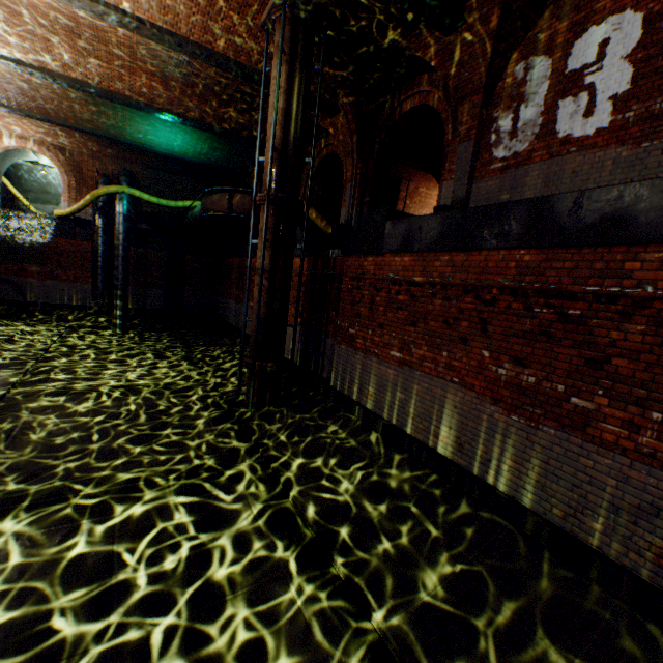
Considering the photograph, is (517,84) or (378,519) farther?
(517,84)

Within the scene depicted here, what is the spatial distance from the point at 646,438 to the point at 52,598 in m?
6.83

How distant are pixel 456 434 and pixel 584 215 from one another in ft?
12.1

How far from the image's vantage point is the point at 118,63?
10750 mm

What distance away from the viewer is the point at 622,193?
377 cm

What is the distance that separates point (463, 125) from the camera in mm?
8055

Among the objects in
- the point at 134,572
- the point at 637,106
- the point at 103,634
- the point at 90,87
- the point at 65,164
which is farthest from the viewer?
the point at 65,164

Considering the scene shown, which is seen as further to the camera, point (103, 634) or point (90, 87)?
point (90, 87)

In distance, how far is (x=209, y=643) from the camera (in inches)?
137

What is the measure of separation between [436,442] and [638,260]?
12.9 ft

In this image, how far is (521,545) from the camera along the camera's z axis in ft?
14.1

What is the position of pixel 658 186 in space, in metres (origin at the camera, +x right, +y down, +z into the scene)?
(3.46, -1.53, 3.51)

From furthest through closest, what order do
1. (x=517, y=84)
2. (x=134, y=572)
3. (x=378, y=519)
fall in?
(x=517, y=84) → (x=378, y=519) → (x=134, y=572)

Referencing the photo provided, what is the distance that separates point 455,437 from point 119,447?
22.0 feet

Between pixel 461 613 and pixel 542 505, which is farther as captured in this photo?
pixel 542 505

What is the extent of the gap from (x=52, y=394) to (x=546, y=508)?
438 inches

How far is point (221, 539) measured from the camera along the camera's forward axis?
484 centimetres

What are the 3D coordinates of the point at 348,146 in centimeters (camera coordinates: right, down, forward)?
(62, -669, 1200)

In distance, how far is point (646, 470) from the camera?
3.58 meters

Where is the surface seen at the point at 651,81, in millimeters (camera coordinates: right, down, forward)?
(5137, -4021, 5328)

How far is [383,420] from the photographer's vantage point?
7125 mm

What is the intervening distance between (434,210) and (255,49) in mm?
6645

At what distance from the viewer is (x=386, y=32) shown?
8094mm
